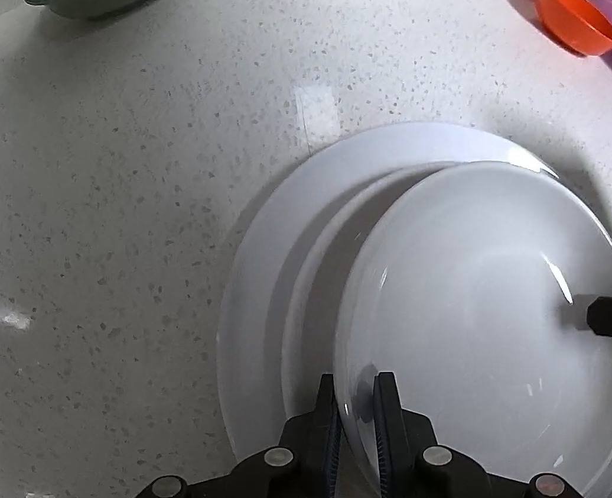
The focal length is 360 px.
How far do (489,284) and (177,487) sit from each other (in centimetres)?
13.9

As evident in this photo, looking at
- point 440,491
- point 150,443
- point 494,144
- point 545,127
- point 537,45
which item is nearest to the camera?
point 440,491

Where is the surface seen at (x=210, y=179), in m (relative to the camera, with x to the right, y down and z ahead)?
(-0.042, -0.030, 0.153)

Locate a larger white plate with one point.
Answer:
[263, 292]

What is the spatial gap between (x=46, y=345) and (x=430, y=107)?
0.219 metres

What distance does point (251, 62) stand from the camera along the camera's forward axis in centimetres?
18.2

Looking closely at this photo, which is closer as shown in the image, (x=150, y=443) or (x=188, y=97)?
(x=150, y=443)

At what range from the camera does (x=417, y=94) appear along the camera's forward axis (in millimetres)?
185

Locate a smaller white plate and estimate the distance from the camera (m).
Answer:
(487, 327), 0.136 m

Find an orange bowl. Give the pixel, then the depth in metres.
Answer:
[575, 20], 0.234 metres

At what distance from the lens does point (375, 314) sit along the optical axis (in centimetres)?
12.8

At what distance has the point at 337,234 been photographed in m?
0.137

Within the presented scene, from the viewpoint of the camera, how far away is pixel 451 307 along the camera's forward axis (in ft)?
0.448

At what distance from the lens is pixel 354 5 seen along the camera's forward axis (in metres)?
0.215

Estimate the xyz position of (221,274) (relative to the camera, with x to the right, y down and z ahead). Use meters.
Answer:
(-0.033, 0.009, 0.138)

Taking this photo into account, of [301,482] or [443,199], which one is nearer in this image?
[301,482]

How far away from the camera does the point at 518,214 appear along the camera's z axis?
144 mm

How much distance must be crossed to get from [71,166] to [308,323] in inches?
5.42

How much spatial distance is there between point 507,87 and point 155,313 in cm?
24.4

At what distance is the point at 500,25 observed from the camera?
9.47 inches
